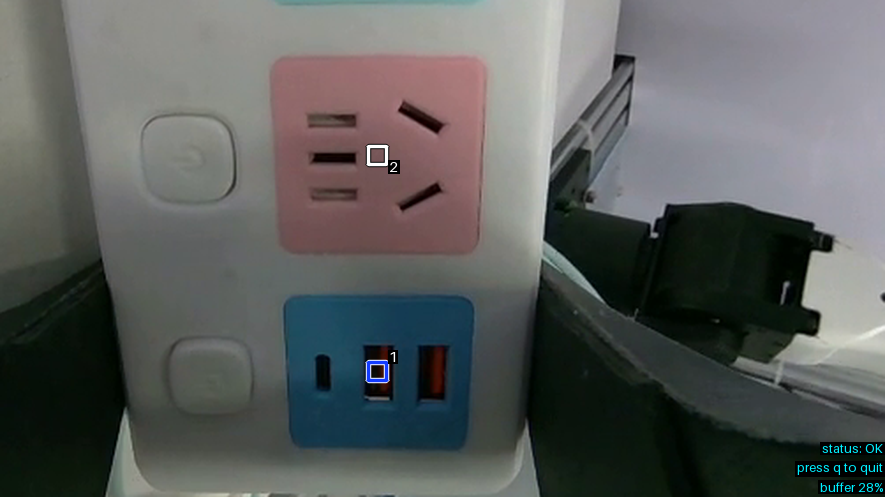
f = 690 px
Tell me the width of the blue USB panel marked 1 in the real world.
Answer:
The width of the blue USB panel marked 1 is 33 millimeters.
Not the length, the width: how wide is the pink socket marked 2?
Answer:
Width-wise, the pink socket marked 2 comes in at 34 millimeters.
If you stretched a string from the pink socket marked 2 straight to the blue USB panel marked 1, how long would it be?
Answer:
The distance of the pink socket marked 2 from the blue USB panel marked 1 is about 40 millimeters.
